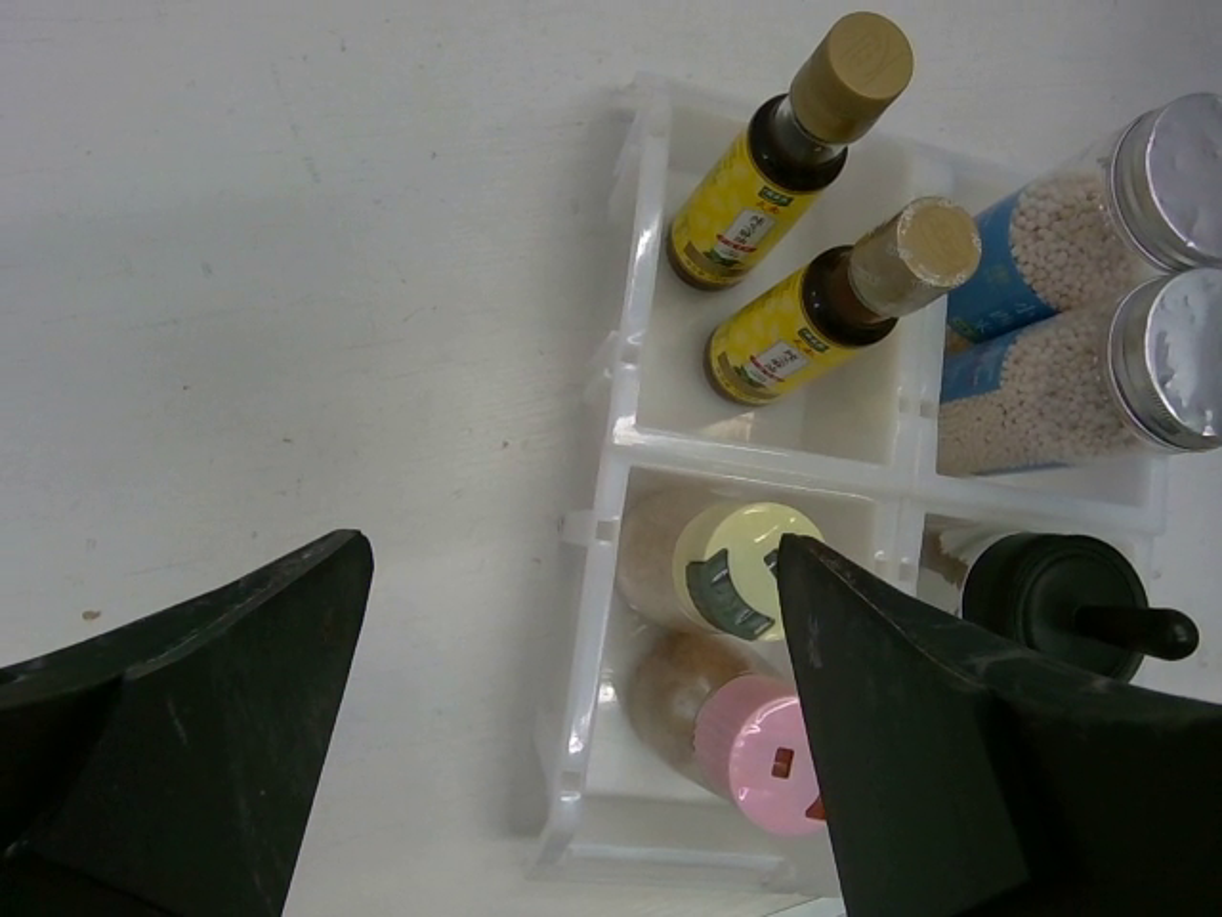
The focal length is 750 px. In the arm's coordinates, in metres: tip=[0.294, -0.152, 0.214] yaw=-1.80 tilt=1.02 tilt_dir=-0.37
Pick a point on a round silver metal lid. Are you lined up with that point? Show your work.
Round silver metal lid: at (1165, 344)
Going straight down, the gripper lands at: (492, 551)
Offset right in the picture ≈ 0.195 m
Offset up in the picture ≈ 0.064 m
Picture right, in the arm's axes = (cos(yaw), sin(yaw)) = (cos(-1.80), sin(-1.80)) = (-0.227, -0.974)
Picture up, in the arm's axes = (-sin(yaw), cos(yaw)) = (0.974, -0.227)
Move = offset right × picture right + offset up × picture up = 0.195 × (-0.227, -0.974) + 0.064 × (0.974, -0.227) = (0.018, -0.204) m
Target = tip + move = (0.294, -0.152) + (0.018, -0.204) = (0.312, -0.356) m
Length of the move = √(0.018² + (-0.204)²) = 0.205 m
Lined up (within 0.02 m)? 0.205 ≥ 0.02, so no
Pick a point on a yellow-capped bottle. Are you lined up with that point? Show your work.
Yellow-capped bottle: at (791, 151)
Going straight down, the gripper lands at: (492, 551)
Offset right in the picture ≈ 0.088 m
Offset up in the picture ≈ 0.134 m
Picture right, in the arm's axes = (cos(yaw), sin(yaw)) = (cos(-1.80), sin(-1.80)) = (-0.227, -0.974)
Picture up, in the arm's axes = (-sin(yaw), cos(yaw)) = (0.974, -0.227)
Move = offset right × picture right + offset up × picture up = 0.088 × (-0.227, -0.974) + 0.134 × (0.974, -0.227) = (0.111, -0.116) m
Target = tip + move = (0.294, -0.152) + (0.111, -0.116) = (0.405, -0.268) m
Length of the move = √(0.111² + (-0.116)²) = 0.161 m
Lined up (within 0.02 m)? 0.161 ≥ 0.02, so no
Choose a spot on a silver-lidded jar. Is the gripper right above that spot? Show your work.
Silver-lidded jar: at (1127, 214)
Going straight down, the gripper lands at: (492, 551)
Offset right in the picture ≈ 0.194 m
Offset up in the picture ≈ 0.111 m
Picture right, in the arm's axes = (cos(yaw), sin(yaw)) = (cos(-1.80), sin(-1.80)) = (-0.227, -0.974)
Picture up, in the arm's axes = (-sin(yaw), cos(yaw)) = (0.974, -0.227)
Move = offset right × picture right + offset up × picture up = 0.194 × (-0.227, -0.974) + 0.111 × (0.974, -0.227) = (0.064, -0.214) m
Target = tip + move = (0.294, -0.152) + (0.064, -0.214) = (0.358, -0.366) m
Length of the move = √(0.064² + (-0.214)²) = 0.223 m
Lined up (within 0.02 m)? 0.223 ≥ 0.02, so no
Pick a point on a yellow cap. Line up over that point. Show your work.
Yellow cap: at (860, 67)
Going straight down, the gripper lands at: (492, 551)
Offset right in the picture ≈ 0.091 m
Offset up in the picture ≈ 0.139 m
Picture right, in the arm's axes = (cos(yaw), sin(yaw)) = (cos(-1.80), sin(-1.80)) = (-0.227, -0.974)
Picture up, in the arm's axes = (-sin(yaw), cos(yaw)) = (0.974, -0.227)
Move = offset right × picture right + offset up × picture up = 0.091 × (-0.227, -0.974) + 0.139 × (0.974, -0.227) = (0.115, -0.120) m
Target = tip + move = (0.294, -0.152) + (0.115, -0.120) = (0.409, -0.272) m
Length of the move = √(0.115² + (-0.120)²) = 0.166 m
Lined up before moving (within 0.02 m)? 0.166 ≥ 0.02, so no
